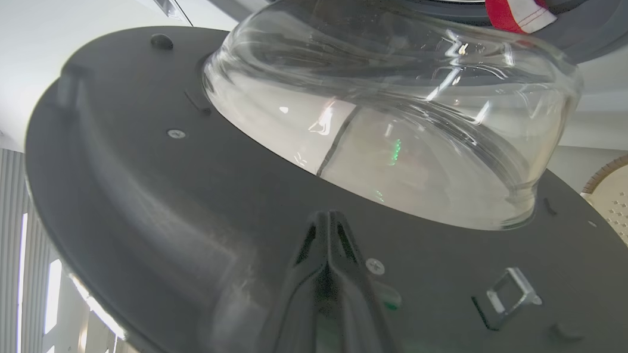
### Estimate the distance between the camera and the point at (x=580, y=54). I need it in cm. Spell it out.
Twenty-six centimetres

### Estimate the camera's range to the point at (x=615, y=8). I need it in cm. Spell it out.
Twenty-three centimetres

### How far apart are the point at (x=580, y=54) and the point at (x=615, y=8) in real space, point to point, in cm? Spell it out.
Four centimetres

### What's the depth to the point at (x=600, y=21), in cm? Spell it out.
Twenty-four centimetres

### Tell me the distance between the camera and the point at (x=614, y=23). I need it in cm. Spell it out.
Twenty-three centimetres

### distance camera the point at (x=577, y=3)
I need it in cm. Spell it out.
Twenty-six centimetres

